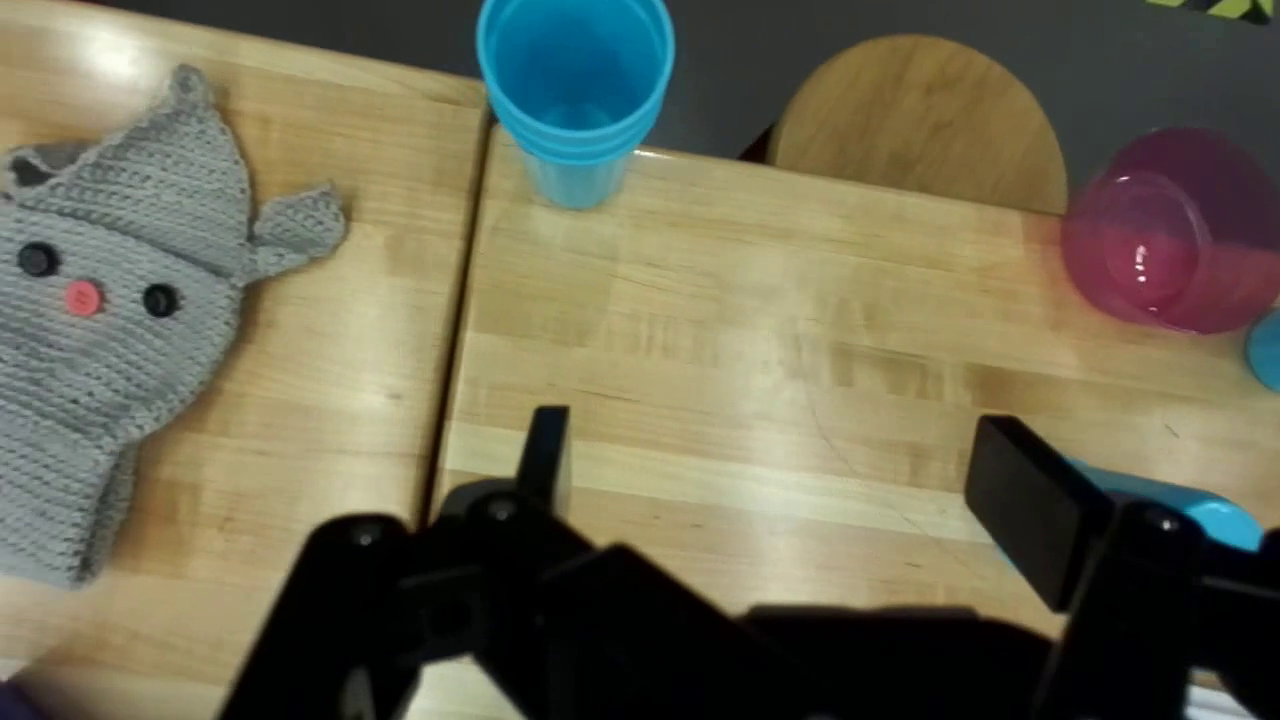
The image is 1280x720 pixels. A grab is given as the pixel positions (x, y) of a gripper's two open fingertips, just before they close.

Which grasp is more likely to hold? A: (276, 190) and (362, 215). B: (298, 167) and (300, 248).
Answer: B

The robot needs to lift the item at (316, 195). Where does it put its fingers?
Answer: [[301, 179], [310, 233]]

